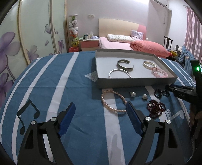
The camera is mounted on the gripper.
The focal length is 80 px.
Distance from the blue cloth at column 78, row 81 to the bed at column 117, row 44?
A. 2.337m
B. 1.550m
B

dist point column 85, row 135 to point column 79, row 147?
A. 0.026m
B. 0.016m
A

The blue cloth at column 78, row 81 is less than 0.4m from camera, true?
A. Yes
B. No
A

